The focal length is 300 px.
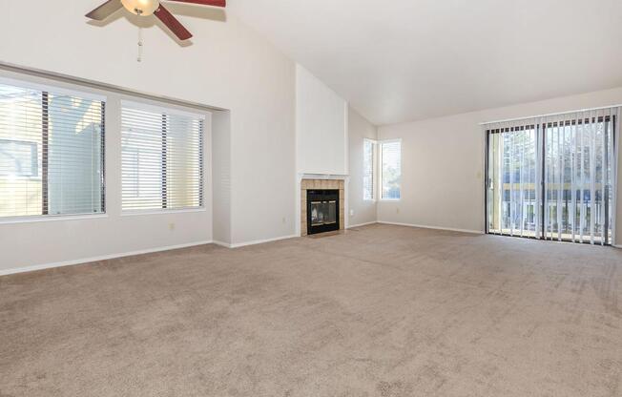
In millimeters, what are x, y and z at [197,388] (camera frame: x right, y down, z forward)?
(-576, 969, 1551)

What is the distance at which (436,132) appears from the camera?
7.34m

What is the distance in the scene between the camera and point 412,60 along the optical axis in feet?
16.9

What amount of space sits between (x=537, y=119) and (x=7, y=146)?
838 cm

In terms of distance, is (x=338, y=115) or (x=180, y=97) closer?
(x=180, y=97)

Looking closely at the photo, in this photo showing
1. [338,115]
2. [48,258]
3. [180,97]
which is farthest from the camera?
[338,115]

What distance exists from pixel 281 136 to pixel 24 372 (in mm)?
4858

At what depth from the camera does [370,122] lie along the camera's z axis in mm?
8328

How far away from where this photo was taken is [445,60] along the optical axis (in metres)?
5.00

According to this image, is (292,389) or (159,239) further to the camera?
(159,239)

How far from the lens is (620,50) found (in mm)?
4156

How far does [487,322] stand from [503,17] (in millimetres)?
3773

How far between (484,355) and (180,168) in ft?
16.3

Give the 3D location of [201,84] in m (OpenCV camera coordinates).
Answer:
(-1.71, -1.79, 4.78)

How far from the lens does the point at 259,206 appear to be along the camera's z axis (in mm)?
5570

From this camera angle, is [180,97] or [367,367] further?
[180,97]

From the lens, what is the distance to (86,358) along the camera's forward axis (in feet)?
6.00

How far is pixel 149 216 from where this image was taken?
477 cm

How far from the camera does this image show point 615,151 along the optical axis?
5125mm

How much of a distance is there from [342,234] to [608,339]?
469 cm

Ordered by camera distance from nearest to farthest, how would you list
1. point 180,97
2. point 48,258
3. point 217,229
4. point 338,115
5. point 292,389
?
point 292,389 → point 48,258 → point 180,97 → point 217,229 → point 338,115

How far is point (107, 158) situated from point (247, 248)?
2436mm

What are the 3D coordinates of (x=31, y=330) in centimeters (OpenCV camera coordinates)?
(-200, 95, 218)
